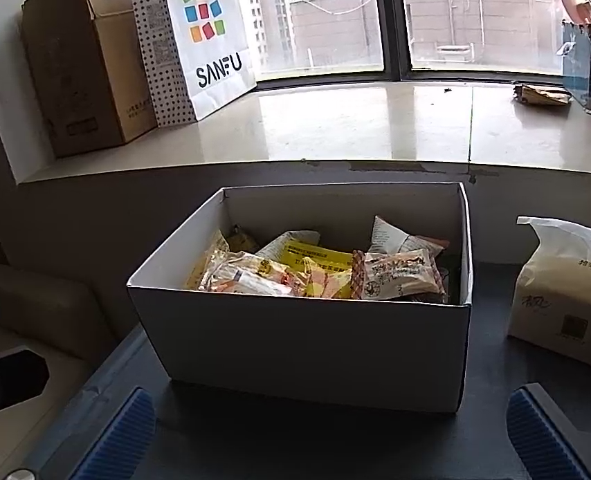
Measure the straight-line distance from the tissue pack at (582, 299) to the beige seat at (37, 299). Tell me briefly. roughly 102 cm
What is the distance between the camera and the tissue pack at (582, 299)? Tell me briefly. Looks like 30 cm.
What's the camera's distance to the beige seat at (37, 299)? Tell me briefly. 86 cm.
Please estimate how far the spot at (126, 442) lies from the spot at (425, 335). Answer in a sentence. It comes to 24 cm.
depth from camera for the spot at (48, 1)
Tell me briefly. Maybe 69 cm.
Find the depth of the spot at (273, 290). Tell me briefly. Close to 37 cm.
